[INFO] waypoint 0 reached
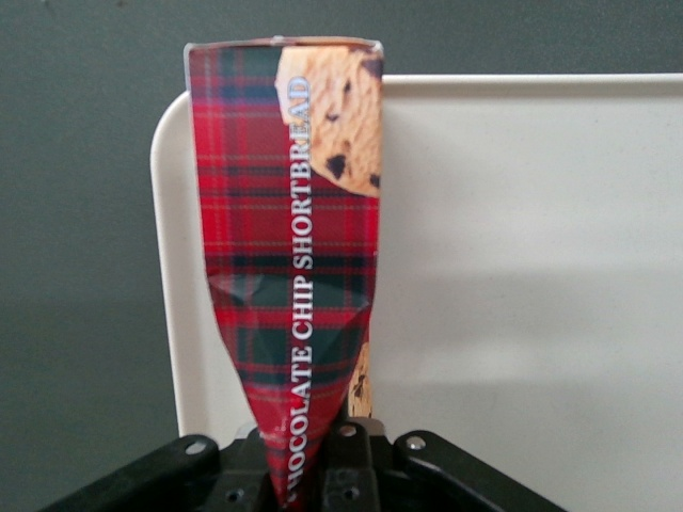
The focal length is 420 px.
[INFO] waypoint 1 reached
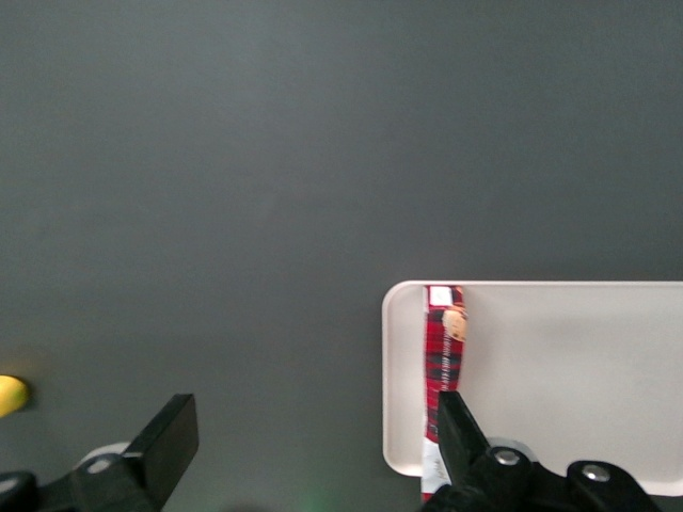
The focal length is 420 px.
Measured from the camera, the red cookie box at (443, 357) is 42.8 cm away.
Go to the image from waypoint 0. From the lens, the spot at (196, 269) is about 18.3 cm away.
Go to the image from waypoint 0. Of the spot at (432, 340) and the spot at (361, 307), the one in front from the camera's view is the spot at (361, 307).
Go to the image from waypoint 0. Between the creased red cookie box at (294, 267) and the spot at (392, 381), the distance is 12.1 cm.
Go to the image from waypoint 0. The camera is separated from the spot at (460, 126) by 16.9 cm.
